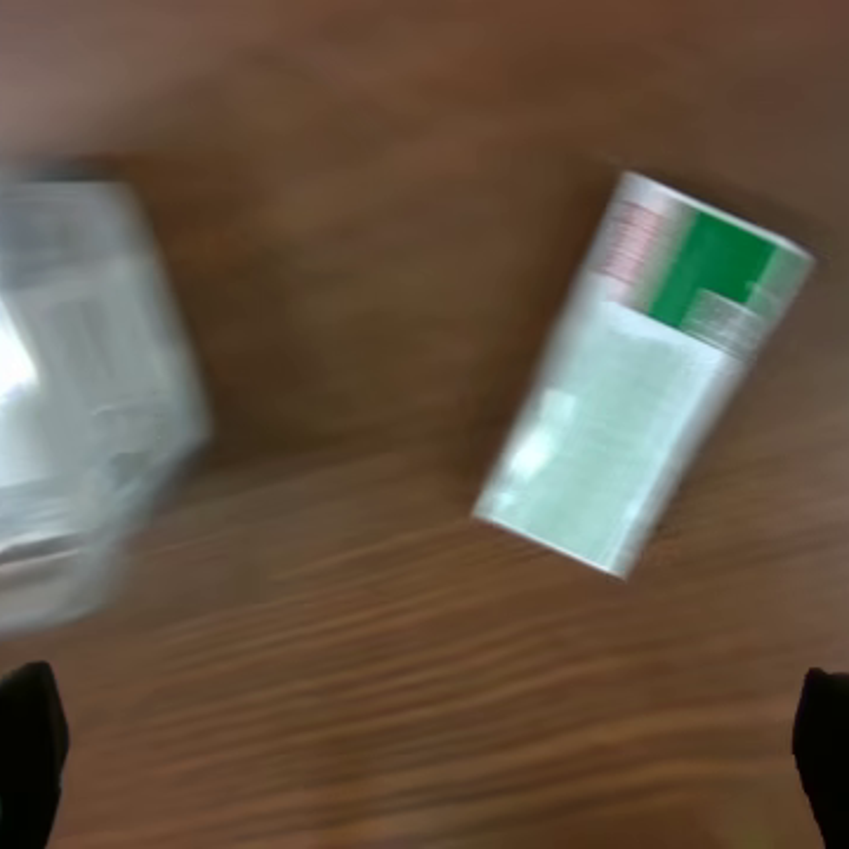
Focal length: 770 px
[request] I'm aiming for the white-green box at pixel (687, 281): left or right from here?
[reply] right
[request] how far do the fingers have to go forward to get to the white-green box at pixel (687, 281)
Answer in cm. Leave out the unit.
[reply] 15.2
